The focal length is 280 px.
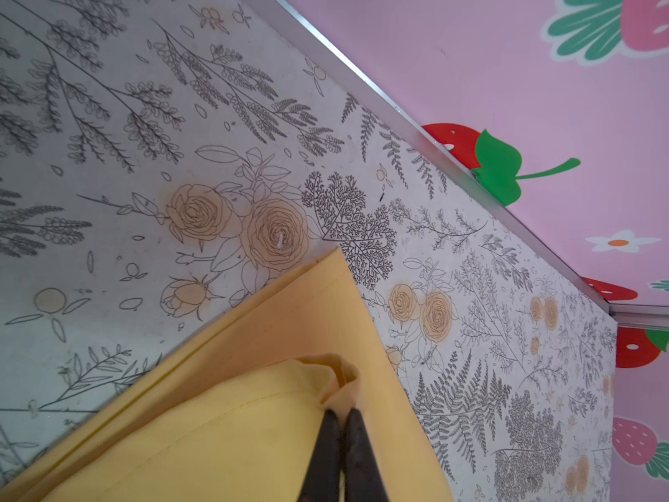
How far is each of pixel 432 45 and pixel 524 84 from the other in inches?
2.59

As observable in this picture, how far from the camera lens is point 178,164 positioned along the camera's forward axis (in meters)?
0.135

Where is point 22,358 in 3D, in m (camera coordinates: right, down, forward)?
(-0.113, 0.037, 0.105)

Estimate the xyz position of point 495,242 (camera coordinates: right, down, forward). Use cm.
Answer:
(16.0, -0.8, 27.2)

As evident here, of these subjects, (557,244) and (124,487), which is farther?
(557,244)

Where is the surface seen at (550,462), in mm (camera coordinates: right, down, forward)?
(249, 227, 304)

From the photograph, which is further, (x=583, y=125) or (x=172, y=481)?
(x=583, y=125)

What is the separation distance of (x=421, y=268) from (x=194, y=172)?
0.531ft

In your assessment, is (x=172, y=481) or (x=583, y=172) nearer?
(x=172, y=481)

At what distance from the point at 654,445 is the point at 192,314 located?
0.674 metres

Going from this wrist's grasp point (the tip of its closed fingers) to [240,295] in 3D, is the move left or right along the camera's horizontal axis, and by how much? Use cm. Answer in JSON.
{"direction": "left", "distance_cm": 5.2}

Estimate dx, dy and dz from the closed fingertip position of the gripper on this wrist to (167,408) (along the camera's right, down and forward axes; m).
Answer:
(-0.077, 0.012, 0.031)

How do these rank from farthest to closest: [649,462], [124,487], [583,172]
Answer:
[649,462], [583,172], [124,487]

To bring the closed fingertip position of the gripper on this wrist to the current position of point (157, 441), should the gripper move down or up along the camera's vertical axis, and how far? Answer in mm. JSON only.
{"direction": "down", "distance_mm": 23}

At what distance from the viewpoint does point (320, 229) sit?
0.171 meters

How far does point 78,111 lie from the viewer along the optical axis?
11.9 cm

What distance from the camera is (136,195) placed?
126 millimetres

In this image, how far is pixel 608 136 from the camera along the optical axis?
0.199 metres

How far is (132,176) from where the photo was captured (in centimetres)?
12.6

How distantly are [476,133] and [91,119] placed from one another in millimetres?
241

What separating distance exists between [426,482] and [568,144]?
26.3 centimetres

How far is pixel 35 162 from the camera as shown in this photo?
0.112m

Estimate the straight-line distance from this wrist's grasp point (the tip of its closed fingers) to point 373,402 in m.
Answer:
0.094

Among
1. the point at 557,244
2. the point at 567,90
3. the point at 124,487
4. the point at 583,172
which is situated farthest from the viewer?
the point at 557,244

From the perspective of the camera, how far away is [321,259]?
6.68 inches

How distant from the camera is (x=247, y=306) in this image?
14.6cm

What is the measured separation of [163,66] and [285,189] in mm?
74
